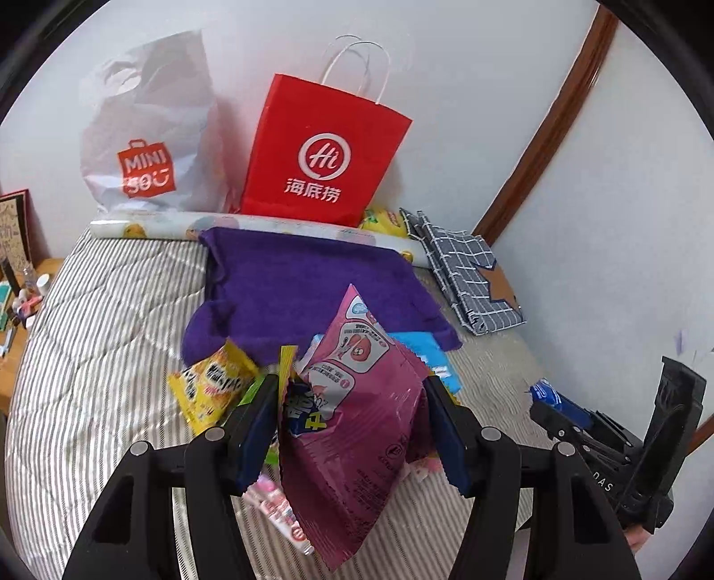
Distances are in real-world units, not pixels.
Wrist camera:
Measured point to point, the point at (212, 278) and the point at (130, 383) are 6.4 inches apart.
The 3D distance between the point at (408, 89) and the point at (416, 345) comes to 19.5 inches.
Measured from the camera, the point at (399, 228) is 23.5 inches away.
From where the picture was taken, the point at (303, 198) is about 17.5 inches away.
The point at (416, 345) lies at roughly 11.9 inches from the camera.
